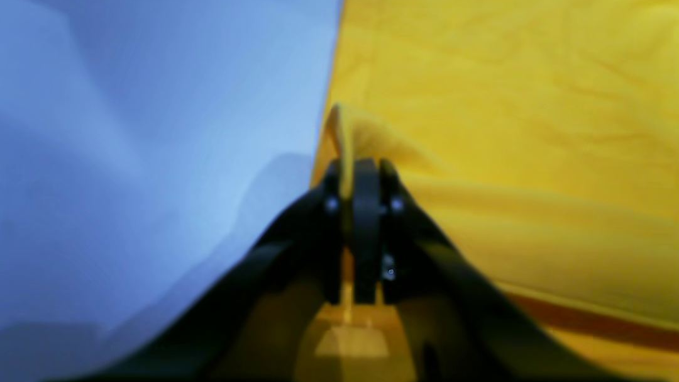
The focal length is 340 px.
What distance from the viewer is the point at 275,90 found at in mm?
180

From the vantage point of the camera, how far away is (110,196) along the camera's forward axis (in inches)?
6.10

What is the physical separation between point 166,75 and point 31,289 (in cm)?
11.0

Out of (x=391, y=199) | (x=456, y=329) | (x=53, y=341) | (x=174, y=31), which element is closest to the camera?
(x=456, y=329)

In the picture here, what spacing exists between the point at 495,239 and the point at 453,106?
80 mm

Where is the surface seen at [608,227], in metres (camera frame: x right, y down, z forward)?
(0.135, 0.018, 0.163)

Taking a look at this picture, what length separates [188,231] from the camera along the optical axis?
0.153m

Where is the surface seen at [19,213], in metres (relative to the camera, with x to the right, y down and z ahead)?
(-0.134, 0.009, 0.149)

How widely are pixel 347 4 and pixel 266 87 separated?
0.245 ft

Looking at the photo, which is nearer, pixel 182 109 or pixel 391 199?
pixel 391 199

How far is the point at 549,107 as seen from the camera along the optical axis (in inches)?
7.66

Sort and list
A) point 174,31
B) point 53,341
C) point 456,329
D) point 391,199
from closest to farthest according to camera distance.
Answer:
point 456,329 → point 391,199 → point 53,341 → point 174,31

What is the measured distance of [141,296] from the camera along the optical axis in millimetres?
143

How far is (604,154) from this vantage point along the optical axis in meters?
0.189

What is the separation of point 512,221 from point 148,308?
6.52 inches

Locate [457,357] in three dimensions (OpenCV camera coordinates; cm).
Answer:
(2.2, 3.1, 6.2)

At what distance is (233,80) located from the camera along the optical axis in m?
0.180

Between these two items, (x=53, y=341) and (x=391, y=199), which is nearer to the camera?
(x=391, y=199)

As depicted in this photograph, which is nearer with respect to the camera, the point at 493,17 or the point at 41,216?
the point at 41,216

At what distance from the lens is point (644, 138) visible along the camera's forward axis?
19.3 cm

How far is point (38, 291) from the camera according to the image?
140mm

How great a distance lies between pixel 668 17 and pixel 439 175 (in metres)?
0.224

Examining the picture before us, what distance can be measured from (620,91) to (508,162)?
0.316 ft
